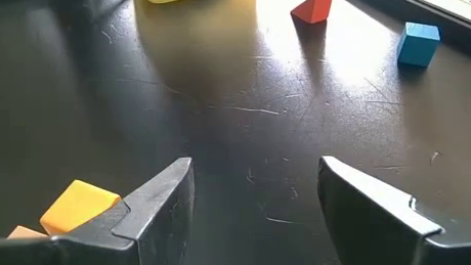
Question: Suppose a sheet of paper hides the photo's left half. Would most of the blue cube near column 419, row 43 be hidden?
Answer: no

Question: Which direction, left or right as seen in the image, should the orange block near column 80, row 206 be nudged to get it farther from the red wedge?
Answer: left

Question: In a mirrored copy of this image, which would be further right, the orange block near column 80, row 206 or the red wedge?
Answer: the orange block

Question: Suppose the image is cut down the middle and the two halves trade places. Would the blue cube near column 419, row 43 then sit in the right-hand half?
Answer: no

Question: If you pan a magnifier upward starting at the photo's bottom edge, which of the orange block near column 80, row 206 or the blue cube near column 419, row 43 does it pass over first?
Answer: the orange block

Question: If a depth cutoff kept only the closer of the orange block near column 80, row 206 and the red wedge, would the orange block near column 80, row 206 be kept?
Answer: yes

